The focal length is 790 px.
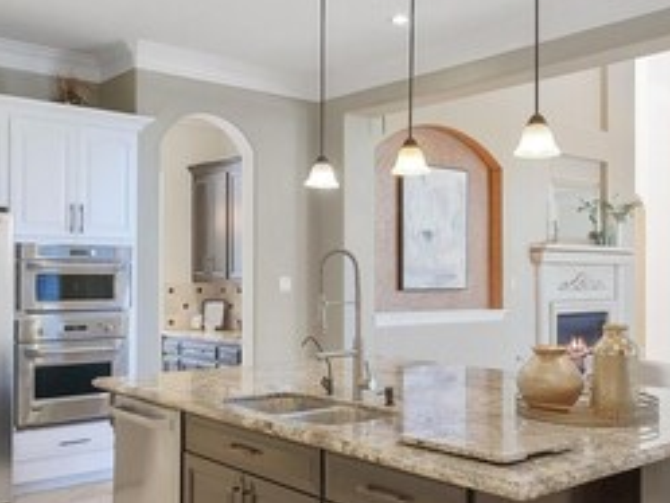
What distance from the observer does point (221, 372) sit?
3635mm

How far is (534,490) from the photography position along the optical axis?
169 cm

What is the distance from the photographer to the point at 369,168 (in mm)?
5951

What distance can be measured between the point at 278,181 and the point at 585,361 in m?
3.42

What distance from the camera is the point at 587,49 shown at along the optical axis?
4.14 metres

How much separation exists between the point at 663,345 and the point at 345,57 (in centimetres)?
684

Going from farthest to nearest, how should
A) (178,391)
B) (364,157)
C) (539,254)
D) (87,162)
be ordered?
1. (539,254)
2. (364,157)
3. (87,162)
4. (178,391)

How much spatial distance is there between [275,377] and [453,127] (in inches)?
166

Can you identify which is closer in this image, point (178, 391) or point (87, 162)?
point (178, 391)

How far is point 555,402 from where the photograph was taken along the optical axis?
2339 mm

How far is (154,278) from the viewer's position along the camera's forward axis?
16.9 ft

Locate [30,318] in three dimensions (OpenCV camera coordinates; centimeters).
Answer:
(-172, 39, 458)

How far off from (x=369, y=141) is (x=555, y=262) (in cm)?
287

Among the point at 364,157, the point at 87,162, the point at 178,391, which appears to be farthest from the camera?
the point at 364,157

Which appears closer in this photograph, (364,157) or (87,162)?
(87,162)

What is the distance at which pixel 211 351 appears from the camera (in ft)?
19.9

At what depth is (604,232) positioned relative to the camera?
27.7ft

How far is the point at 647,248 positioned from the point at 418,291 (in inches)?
193

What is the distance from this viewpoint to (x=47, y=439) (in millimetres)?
4677

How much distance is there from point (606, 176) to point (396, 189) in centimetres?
307

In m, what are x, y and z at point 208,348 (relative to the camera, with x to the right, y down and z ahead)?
(-0.95, 0.75, 6.08)

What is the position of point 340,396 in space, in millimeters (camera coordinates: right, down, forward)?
(26, 550, 2966)
